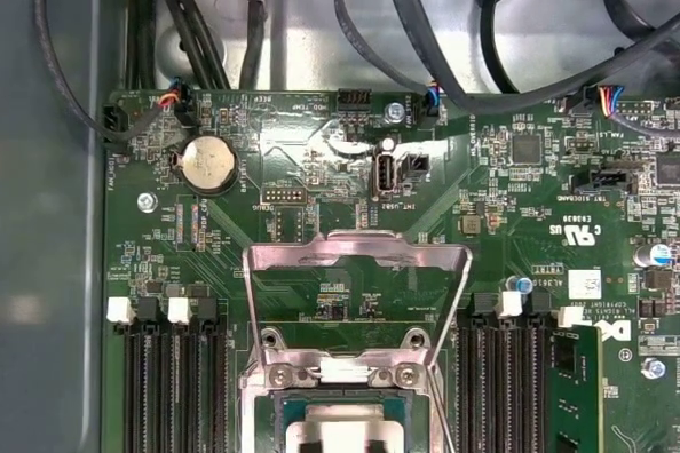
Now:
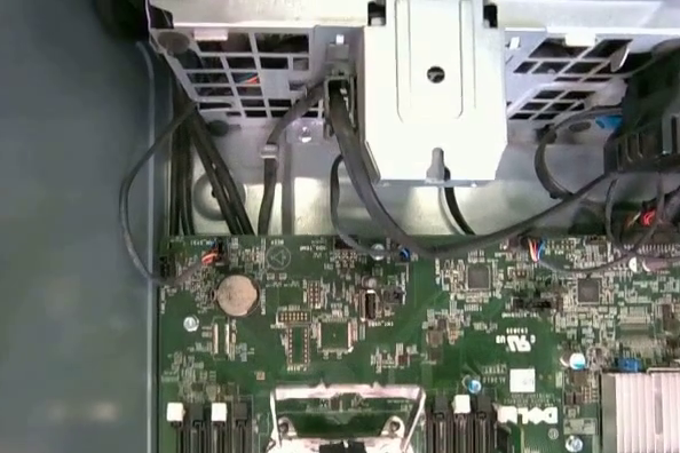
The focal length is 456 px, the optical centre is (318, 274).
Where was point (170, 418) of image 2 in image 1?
[111, 317]
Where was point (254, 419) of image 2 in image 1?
[230, 330]
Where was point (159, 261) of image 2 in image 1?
[104, 111]
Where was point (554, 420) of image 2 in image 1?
[626, 337]
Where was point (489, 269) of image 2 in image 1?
[540, 138]
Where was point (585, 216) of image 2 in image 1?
[663, 75]
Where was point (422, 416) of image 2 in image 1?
[454, 329]
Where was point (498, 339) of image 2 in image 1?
[553, 229]
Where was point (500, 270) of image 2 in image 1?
[555, 140]
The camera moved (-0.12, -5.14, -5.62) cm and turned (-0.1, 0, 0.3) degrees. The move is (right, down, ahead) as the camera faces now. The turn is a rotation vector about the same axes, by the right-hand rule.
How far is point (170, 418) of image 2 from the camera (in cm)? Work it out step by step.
In image 1: (111, 317)
Lens distortion: small
Without the rotation = (111, 317) rotated by (0.1, 0, -0.3) degrees = (111, 317)
Disparity in y = 317 - 418 = -101 px
Pixels from centre = 317 - 274 = 43 px
Depth = (focal length * move down - pixels from centre * move ahead) / disparity = (456 * (-5.14) - 43 * (-5.62)) / (-101) = (-2343.84 - (-241.66)) / (-101) = -2102.18 / (-101) = 20.8 cm
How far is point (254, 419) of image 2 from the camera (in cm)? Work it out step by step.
In image 1: (230, 330)
Lens distortion: small
Without the rotation = (230, 330) rotated by (0.1, 0, -0.3) degrees = (230, 330)
Disparity in y = 330 - 419 = -89 px
Pixels from centre = 330 - 274 = 56 px
Depth = (focal length * move down - pixels from centre * move ahead) / disparity = (456 * (-5.14) - 56 * (-5.62)) / (-89) = (-2343.84 - (-314.72)) / (-89) = -2029.12 / (-89) = 22.8 cm
